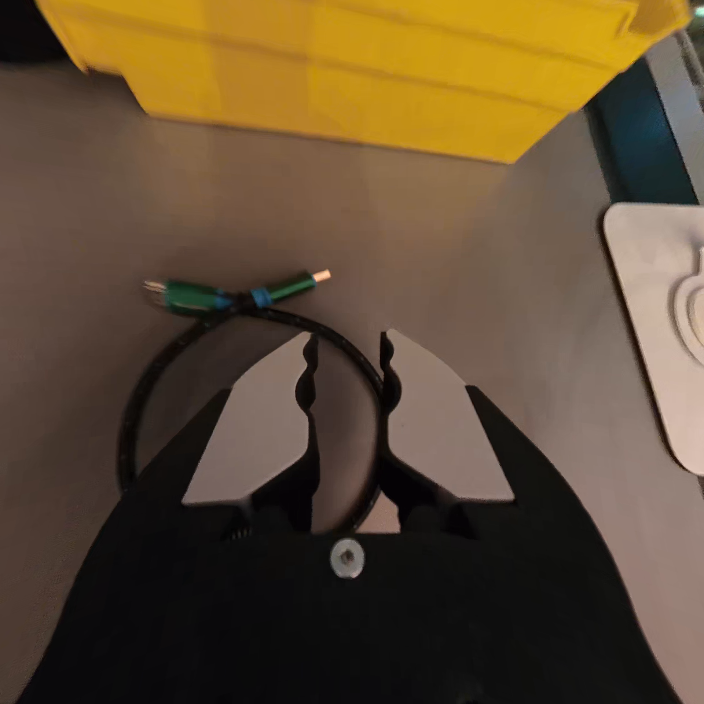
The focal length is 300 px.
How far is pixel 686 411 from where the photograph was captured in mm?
228

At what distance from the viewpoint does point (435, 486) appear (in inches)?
2.59

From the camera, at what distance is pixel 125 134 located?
17.3 centimetres

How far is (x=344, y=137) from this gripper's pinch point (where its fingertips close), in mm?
154

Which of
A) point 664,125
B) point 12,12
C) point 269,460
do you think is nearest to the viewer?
point 269,460

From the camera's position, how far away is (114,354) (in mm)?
150

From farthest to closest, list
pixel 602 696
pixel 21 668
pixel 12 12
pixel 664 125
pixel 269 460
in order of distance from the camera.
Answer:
pixel 664 125
pixel 12 12
pixel 21 668
pixel 269 460
pixel 602 696

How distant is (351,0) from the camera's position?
0.422 feet

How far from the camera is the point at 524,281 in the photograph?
8.72 inches

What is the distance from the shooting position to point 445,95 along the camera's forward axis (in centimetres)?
17.6

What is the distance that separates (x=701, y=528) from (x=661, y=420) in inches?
3.15

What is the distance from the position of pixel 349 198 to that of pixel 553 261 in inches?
6.54

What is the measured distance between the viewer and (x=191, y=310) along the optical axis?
0.153 m

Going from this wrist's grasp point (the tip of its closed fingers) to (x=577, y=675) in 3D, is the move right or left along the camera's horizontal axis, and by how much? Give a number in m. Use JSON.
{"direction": "right", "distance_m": 0.031}

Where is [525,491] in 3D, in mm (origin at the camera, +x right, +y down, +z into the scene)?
(38, 31, 65)

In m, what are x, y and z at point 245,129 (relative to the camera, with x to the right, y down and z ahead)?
(-0.069, -0.145, 0.192)

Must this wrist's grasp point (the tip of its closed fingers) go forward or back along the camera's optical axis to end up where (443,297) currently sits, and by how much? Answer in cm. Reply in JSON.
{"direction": "forward", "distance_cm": 5.7}

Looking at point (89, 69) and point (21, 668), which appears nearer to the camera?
point (21, 668)

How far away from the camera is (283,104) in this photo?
0.176 meters

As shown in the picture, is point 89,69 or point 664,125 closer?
point 89,69

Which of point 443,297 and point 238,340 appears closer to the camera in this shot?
point 238,340

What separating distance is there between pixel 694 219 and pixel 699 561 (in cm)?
29.2

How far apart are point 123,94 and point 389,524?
0.975ft

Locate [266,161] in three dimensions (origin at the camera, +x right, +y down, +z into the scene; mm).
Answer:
(-56, -123, 191)

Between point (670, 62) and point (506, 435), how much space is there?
0.528 metres

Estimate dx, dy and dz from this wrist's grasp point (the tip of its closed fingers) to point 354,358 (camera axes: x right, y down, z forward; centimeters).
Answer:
(0.3, 1.1, 3.0)

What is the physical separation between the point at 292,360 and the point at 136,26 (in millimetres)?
170
